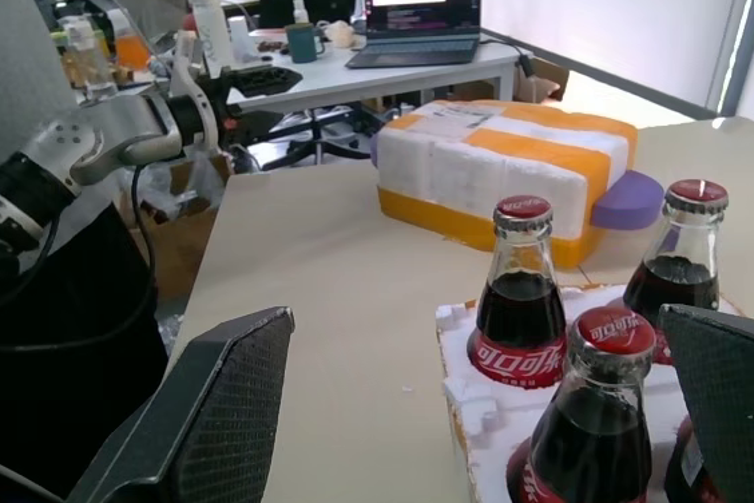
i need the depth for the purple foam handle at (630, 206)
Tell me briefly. Looks like 0.516m.
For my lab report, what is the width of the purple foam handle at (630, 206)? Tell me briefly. The purple foam handle at (630, 206): about 0.052m.
